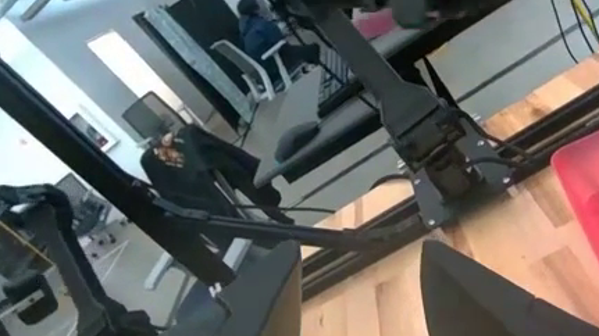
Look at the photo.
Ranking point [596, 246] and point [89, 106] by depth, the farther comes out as point [89, 106].
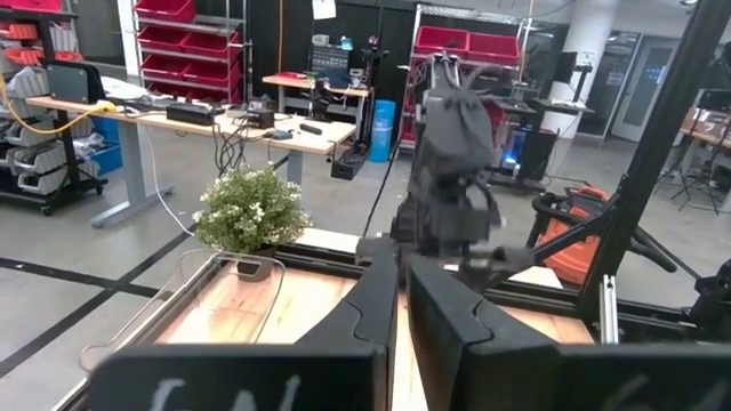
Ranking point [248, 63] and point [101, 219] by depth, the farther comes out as point [248, 63].
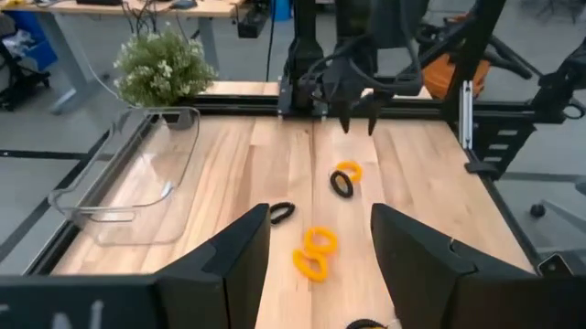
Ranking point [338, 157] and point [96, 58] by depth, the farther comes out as point [96, 58].
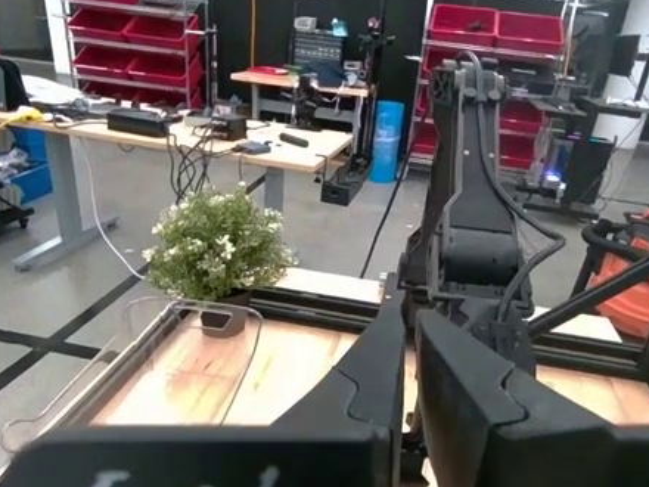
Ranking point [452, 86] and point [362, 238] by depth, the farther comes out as point [362, 238].
